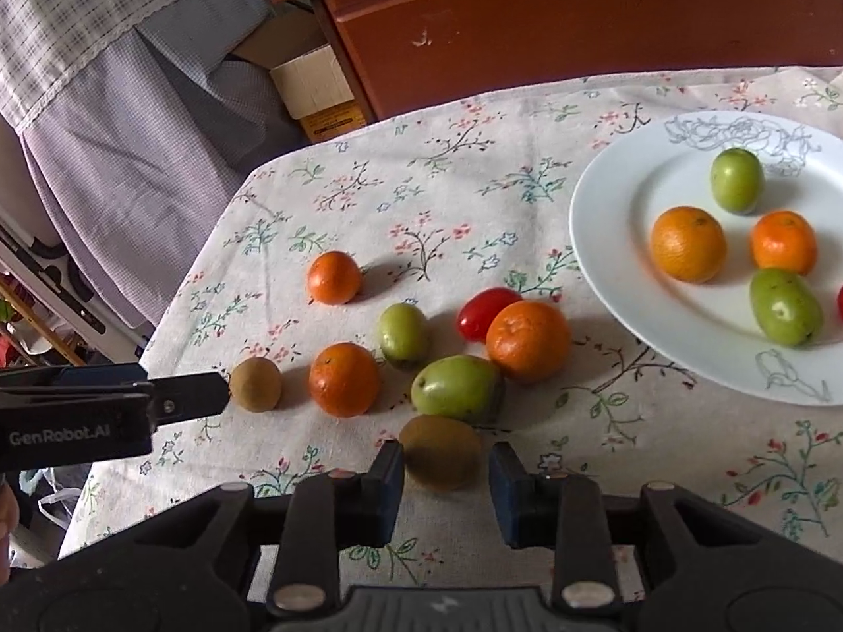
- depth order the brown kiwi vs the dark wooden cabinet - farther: dark wooden cabinet
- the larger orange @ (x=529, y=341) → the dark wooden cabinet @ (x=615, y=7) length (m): 0.261
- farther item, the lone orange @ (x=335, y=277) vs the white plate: lone orange
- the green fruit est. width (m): 0.024
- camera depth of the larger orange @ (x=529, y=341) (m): 0.182
